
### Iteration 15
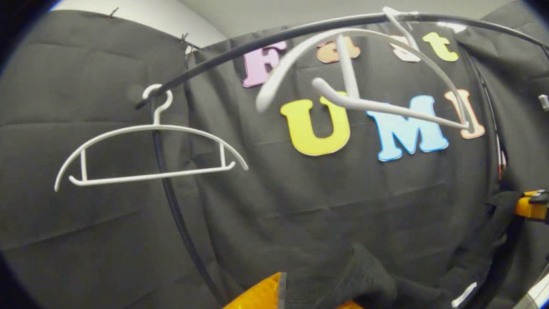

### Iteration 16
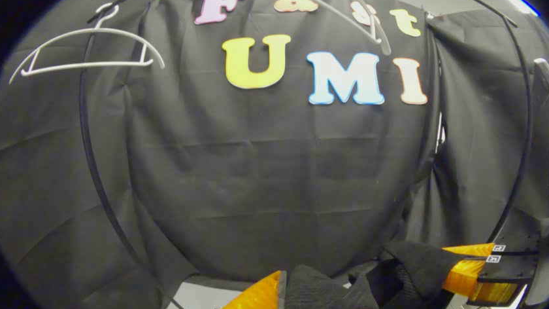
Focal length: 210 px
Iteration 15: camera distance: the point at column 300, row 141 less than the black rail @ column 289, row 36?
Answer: no
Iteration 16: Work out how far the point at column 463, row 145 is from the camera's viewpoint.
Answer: Estimated at 70.7 cm.
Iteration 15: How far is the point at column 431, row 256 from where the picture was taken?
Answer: Estimated at 75.0 cm.
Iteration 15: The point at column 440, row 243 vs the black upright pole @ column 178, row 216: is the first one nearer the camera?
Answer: no
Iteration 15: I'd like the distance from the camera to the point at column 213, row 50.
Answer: I'd estimate 123.4 cm.
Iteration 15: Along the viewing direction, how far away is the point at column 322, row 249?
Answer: It's about 90.0 cm away.
